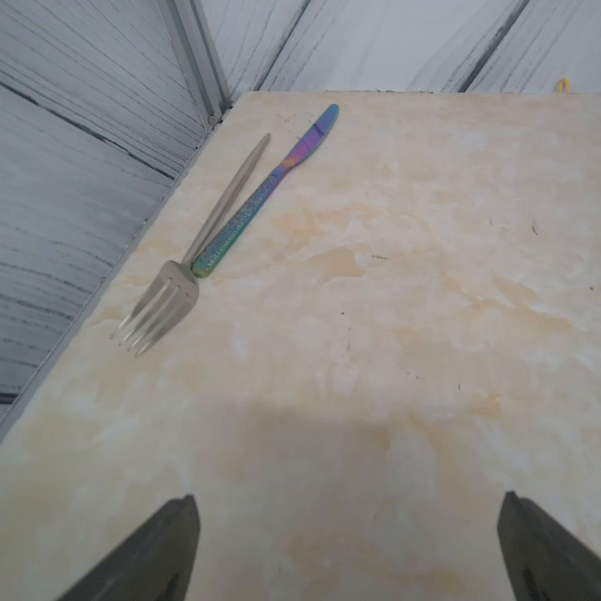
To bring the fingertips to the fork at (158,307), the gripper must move ten centimetres left, zero centimetres up and eleven centimetres forward.
